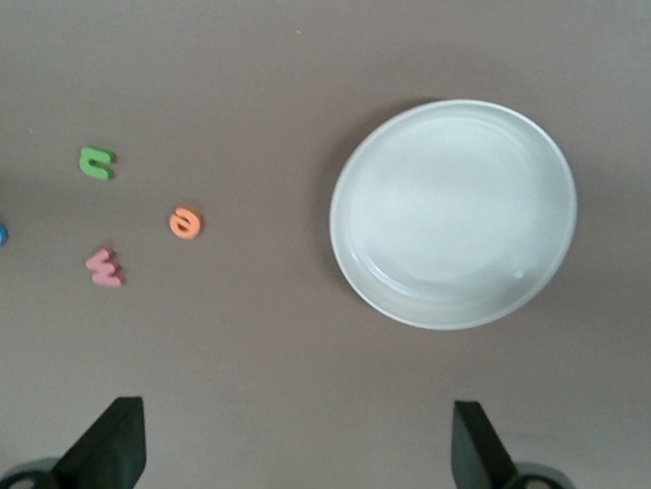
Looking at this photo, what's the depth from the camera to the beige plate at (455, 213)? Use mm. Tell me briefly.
441 millimetres or so.

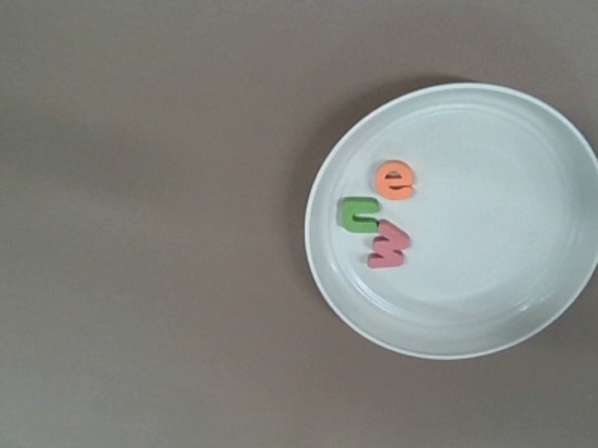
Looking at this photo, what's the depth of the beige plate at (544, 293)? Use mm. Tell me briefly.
393 millimetres or so.

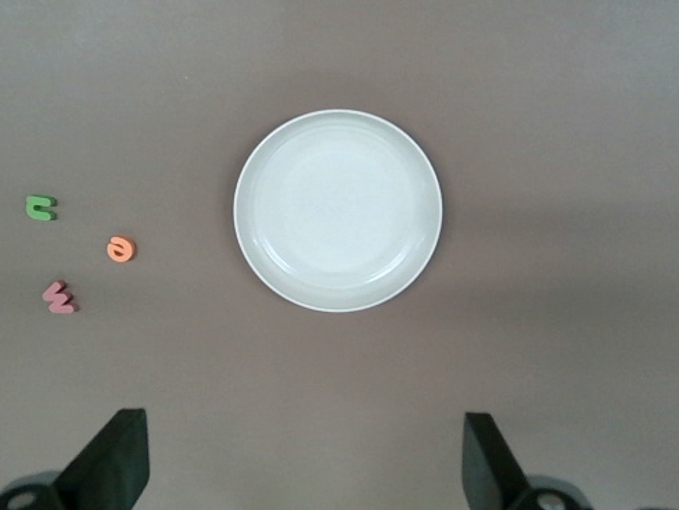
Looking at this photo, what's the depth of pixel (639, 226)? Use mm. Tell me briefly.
538 millimetres or so.

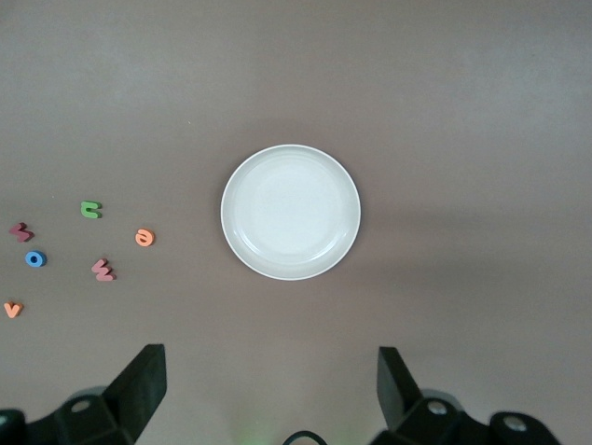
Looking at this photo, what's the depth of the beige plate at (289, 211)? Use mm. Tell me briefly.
535 millimetres or so.

